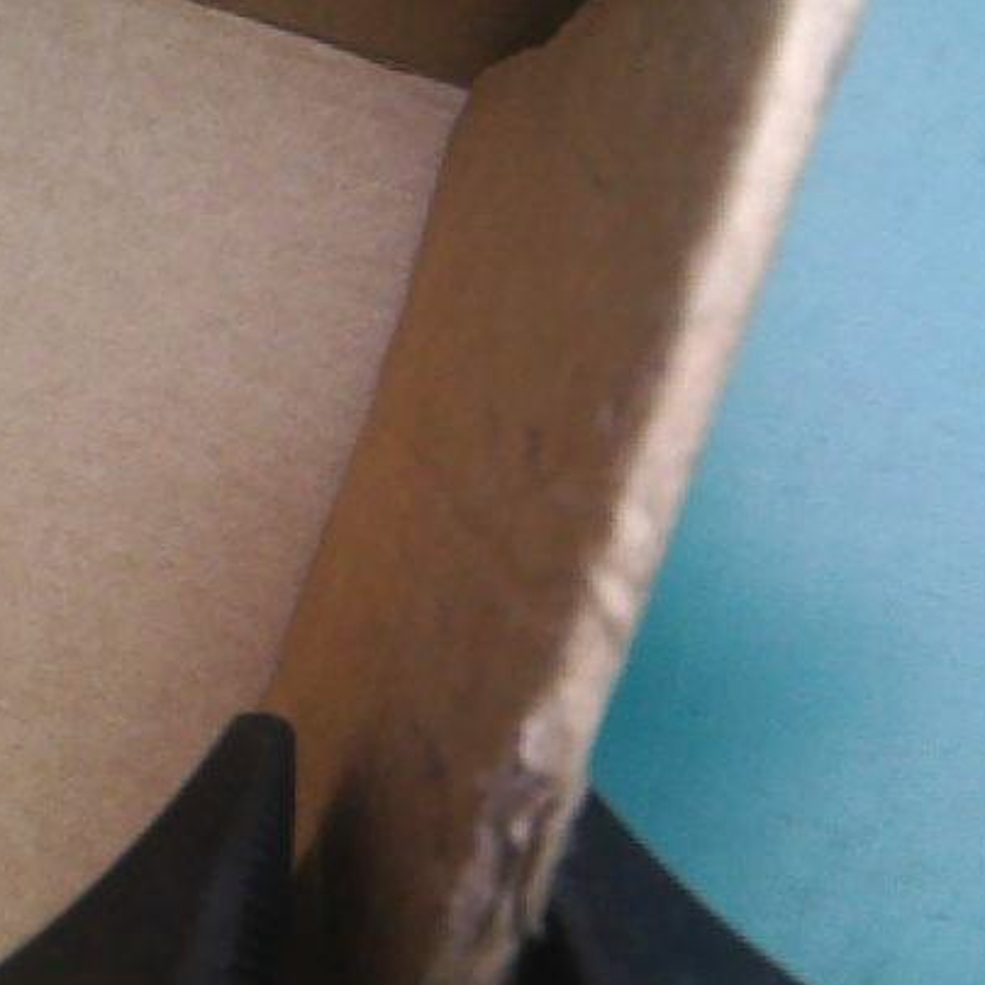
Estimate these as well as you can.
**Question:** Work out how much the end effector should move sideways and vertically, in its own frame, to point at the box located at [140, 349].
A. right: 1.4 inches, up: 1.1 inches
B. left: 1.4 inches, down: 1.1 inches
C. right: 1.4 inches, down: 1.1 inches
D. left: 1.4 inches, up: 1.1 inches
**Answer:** D

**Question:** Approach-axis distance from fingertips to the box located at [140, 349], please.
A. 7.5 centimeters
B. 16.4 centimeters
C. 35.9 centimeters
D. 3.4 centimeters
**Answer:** A

